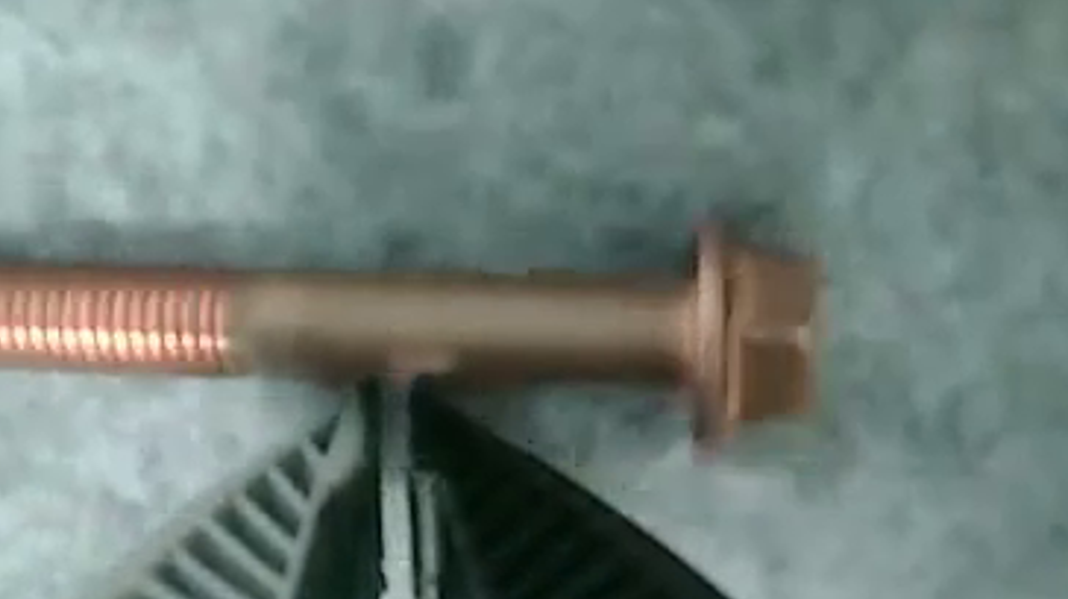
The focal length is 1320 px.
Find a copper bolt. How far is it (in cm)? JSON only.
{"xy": [385, 318], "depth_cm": 12.4}
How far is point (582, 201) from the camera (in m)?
0.127
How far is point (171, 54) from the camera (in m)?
0.126
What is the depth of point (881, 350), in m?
0.129
